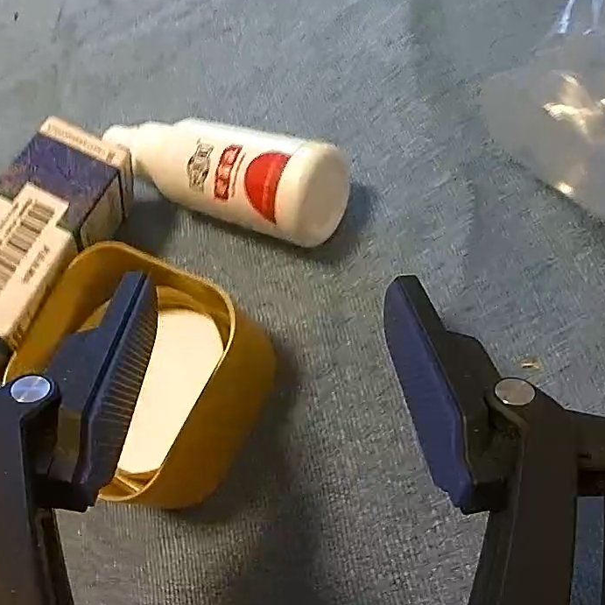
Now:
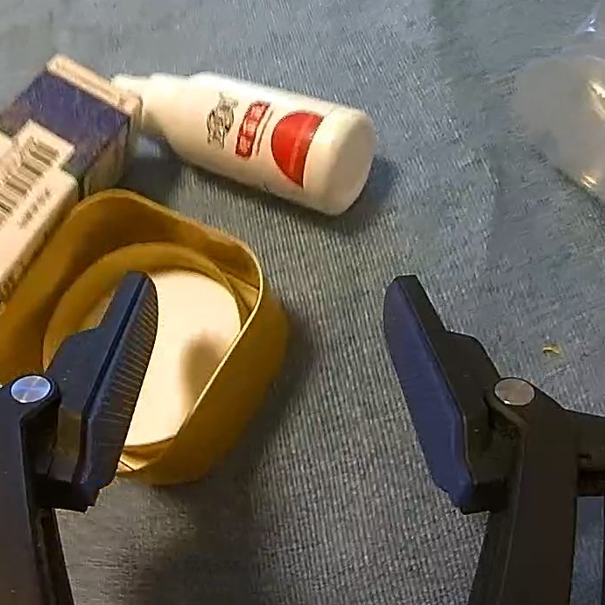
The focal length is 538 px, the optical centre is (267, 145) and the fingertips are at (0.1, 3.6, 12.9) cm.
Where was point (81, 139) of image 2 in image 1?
[74, 196]
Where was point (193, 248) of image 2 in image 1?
[181, 289]
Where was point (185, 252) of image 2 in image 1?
[175, 293]
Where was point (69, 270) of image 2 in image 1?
[72, 320]
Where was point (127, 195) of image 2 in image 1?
[118, 246]
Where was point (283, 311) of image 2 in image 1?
[270, 342]
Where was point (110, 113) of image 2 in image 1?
[100, 168]
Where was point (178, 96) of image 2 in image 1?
[163, 145]
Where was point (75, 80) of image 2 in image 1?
[66, 140]
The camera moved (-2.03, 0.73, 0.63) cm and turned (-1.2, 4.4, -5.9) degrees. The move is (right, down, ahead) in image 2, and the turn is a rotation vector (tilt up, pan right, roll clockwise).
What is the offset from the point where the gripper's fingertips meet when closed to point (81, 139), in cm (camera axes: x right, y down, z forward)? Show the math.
In image 1: (74, 196)
Lens distortion: small
Without the rotation = (74, 196) rotated by (1.2, -4.4, 5.9) degrees = (23, 163)
Disparity in x = 23 − 81 = -58 px
Pixels from centre = 23 − 267 = -244 px
Depth = (focal length × move right − pixels from centre × move ahead) / disparity = (538 × (-2.03) − (-244) × 0.63) / (-58) = (-1092.14 − (-153.72)) / (-58) = -938.42 / (-58) = 16.2 cm
Right of the camera ≈ -5.8 cm
Down from the camera ≈ -0.2 cm
From the fingertips = (right, down, depth) − fingertips = (-5.8, -0.2, 16.2) − (0.1, 3.6, 12.9) = (-5.9, -3.8, 3.3) cm
Between the fingers? no
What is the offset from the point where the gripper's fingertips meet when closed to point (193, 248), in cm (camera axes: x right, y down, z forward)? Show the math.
In image 1: (181, 289)
Lens distortion: small
Without the rotation = (181, 289) rotated by (1.2, -4.4, 5.9) degrees = (125, 267)
Disparity in x = 125 − 193 = -68 px
Pixels from centre = 125 − 267 = -142 px
Depth = (focal length × move right − pixels from centre × move ahead) / disparity = (538 × (-2.03) − (-142) × 0.63) / (-68) = (-1092.14 − (-89.46)) / (-68) = -1002.68 / (-68) = 14.7 cm
Right of the camera = (x − centre x) × depth / focal length = (193 − 267) × 14.7 / 538 = -2.0 cm
Down from the camera = (y − centre y) × depth / focal length = (248 − 145) × 14.7 / 538 = 2.8 cm
From the fingertips = (right, down, depth) − fingertips = (-2.0, 2.8, 14.7) − (0.1, 3.6, 12.9) = (-2.1, -0.8, 1.8) cm
Between the fingers? no
